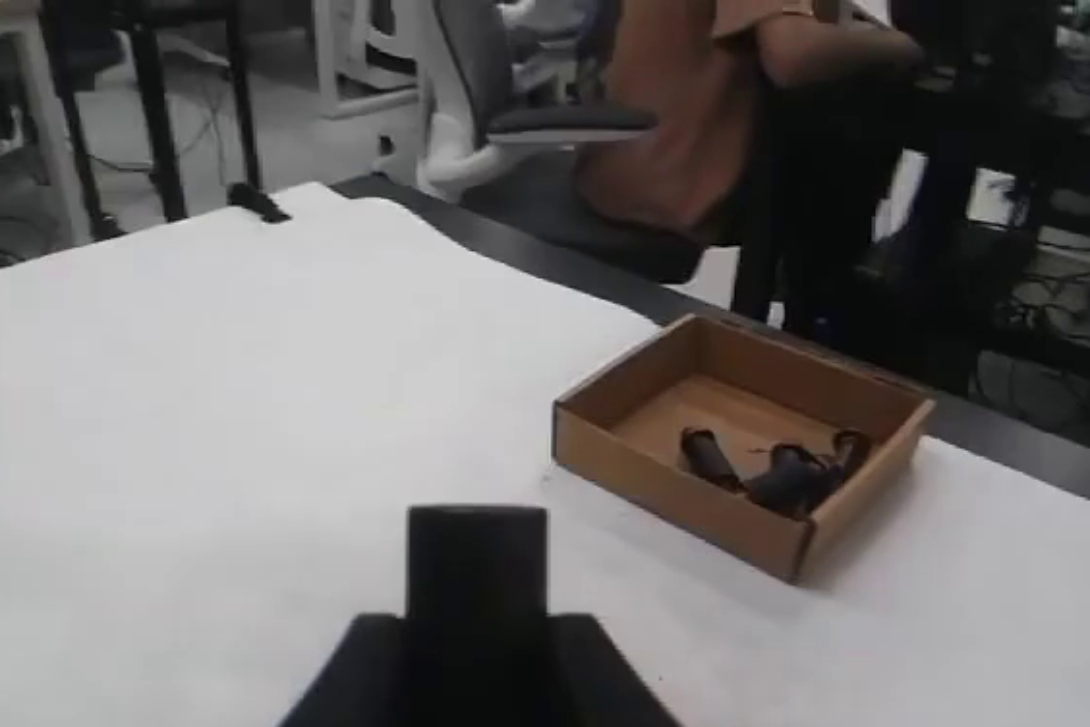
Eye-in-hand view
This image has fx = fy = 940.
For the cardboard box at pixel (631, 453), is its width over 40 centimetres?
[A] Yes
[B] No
B
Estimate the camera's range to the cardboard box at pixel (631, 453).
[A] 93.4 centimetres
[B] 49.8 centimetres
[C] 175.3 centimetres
B
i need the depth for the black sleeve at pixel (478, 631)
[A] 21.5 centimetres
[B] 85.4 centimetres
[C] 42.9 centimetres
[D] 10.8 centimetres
D
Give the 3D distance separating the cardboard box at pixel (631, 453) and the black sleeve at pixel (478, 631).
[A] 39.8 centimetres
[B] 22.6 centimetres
A
